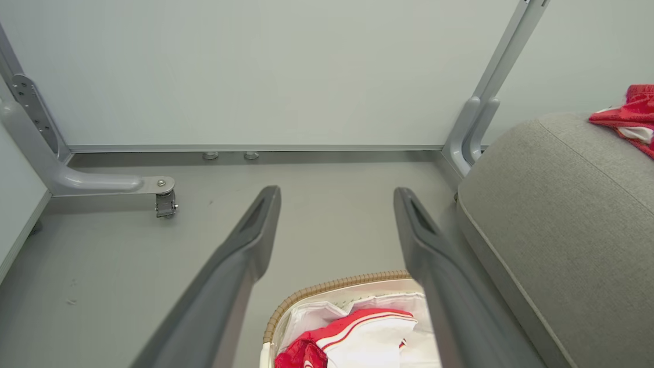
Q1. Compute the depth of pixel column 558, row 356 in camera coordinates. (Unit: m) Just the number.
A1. 0.407

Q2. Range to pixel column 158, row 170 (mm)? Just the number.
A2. 734

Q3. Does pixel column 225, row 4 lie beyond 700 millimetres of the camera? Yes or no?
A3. No.

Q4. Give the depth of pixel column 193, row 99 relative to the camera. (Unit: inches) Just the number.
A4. 24.2

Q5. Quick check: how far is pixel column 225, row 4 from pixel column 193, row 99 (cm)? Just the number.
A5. 20.0

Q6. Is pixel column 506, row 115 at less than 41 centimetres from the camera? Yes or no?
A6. No.

